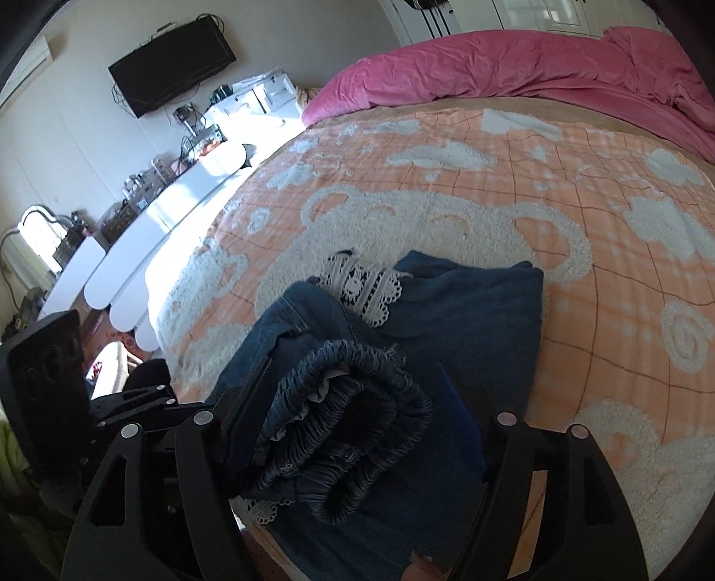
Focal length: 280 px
Operator: Find the pants and give the pixel. If it isn't there, say absent.
Robot: <447, 322>
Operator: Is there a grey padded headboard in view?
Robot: no
